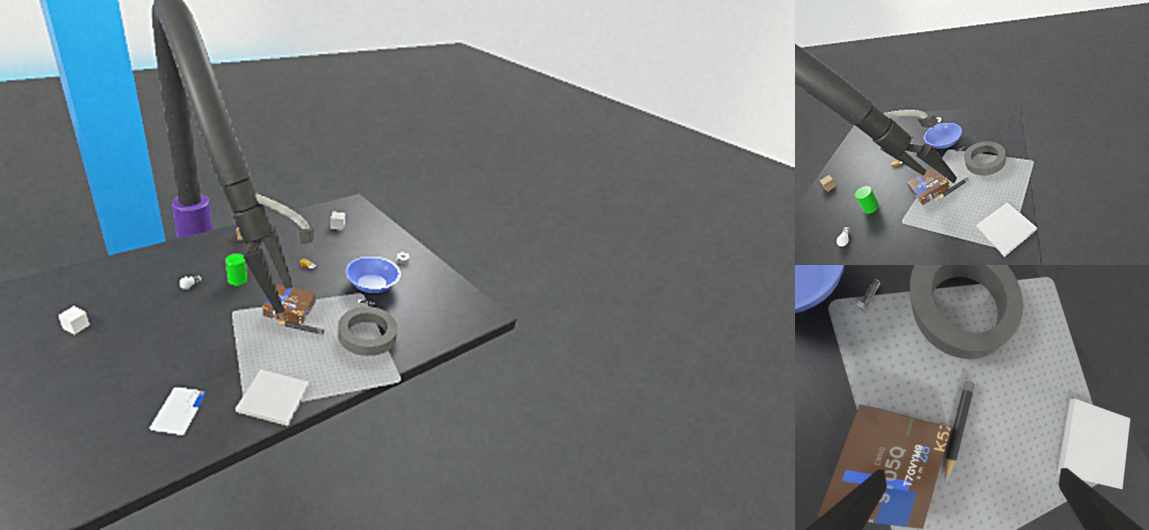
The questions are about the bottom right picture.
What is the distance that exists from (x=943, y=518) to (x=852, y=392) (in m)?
0.144

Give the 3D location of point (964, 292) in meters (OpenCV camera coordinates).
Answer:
(-0.008, -0.117, 0.198)

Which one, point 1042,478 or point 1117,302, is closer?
point 1042,478

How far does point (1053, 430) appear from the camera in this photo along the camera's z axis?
0.686 feet

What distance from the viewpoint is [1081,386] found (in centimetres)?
22.6

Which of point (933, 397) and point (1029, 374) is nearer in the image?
point (933, 397)

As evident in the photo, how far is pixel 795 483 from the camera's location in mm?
143

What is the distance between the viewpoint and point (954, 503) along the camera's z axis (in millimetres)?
172

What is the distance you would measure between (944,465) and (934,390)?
0.246 feet

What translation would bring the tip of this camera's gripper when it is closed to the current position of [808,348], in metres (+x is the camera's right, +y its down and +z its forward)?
(-0.143, -0.093, 0.044)

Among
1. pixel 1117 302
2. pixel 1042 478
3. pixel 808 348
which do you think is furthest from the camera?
pixel 1117 302

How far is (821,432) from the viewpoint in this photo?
0.494ft

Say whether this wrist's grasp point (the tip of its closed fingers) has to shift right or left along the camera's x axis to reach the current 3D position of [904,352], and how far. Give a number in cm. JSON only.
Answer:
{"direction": "left", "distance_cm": 6.7}

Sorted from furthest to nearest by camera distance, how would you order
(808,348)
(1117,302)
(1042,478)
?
1. (1117,302)
2. (1042,478)
3. (808,348)

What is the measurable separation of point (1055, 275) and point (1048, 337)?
1.396 meters

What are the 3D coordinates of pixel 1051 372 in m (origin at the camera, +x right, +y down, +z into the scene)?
(0.098, -0.031, 0.217)

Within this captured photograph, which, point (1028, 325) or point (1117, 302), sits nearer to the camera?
point (1028, 325)

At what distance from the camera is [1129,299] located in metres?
1.432

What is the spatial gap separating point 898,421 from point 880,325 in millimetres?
99

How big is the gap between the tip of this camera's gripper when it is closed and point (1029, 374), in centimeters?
14.1

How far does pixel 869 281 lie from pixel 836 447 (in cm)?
15.9

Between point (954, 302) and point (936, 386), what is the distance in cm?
9.6

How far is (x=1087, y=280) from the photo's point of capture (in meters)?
1.332

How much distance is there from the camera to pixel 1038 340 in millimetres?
217

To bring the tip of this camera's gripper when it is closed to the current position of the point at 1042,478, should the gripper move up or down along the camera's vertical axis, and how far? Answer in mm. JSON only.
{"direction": "down", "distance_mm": 41}

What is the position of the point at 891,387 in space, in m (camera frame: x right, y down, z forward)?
(-0.076, -0.009, 0.168)

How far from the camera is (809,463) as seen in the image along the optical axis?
0.480 ft
